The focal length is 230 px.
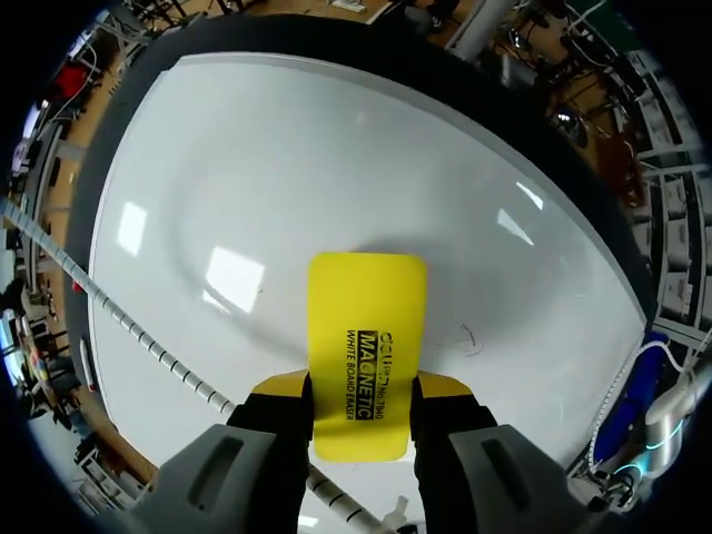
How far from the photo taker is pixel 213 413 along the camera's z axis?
154mm

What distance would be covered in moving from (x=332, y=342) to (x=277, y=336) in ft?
0.262

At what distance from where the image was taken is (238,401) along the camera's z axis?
0.154m

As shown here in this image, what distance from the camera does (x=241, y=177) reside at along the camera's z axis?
0.137 metres

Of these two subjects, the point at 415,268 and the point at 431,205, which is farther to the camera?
the point at 431,205

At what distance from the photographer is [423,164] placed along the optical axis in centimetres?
14.1

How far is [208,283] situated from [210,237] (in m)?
0.033

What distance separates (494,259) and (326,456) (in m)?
0.161

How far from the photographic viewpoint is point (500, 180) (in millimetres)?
143

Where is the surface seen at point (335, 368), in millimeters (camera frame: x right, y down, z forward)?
(-11, 38, 86)

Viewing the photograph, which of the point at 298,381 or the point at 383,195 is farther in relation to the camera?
the point at 383,195

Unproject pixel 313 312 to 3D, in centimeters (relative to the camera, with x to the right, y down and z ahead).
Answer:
(-1.9, 1.5, 8.7)

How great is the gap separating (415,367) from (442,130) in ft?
0.500

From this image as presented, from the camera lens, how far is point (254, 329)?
0.486 feet

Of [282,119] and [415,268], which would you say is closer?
[415,268]

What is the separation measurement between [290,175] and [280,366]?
0.132 m

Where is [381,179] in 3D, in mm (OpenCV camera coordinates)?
(12, -59, 141)

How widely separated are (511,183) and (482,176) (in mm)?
28

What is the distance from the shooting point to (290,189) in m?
0.140

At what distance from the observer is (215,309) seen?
0.146 meters

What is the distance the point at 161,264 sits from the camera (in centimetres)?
14.0
